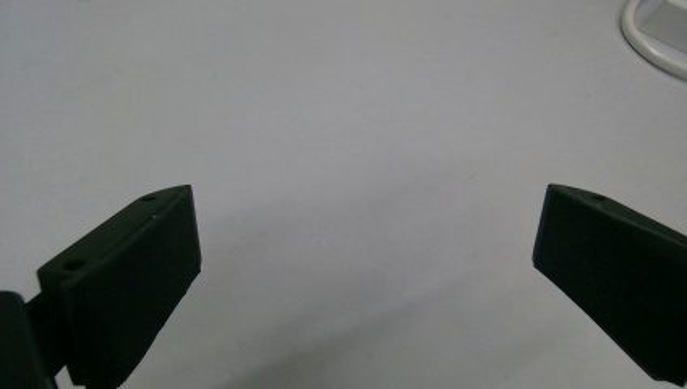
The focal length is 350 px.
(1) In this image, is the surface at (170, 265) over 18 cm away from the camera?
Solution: no
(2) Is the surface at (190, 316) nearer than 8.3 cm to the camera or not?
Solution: no
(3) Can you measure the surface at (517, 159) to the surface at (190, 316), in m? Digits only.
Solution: 0.177
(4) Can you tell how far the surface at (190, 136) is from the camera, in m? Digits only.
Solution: 0.183
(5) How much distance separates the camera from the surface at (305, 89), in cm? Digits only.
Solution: 20.5
